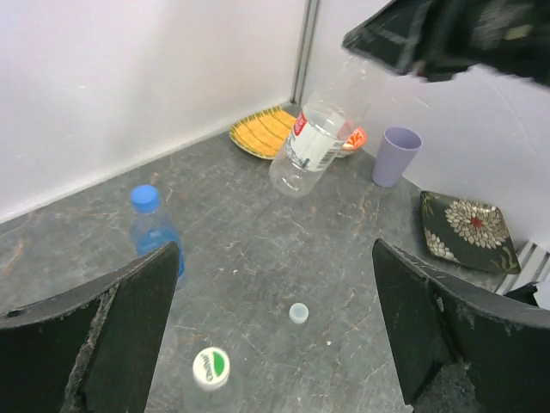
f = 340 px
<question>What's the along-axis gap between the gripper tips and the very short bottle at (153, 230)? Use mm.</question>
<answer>181</answer>
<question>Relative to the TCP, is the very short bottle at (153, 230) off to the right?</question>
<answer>No</answer>
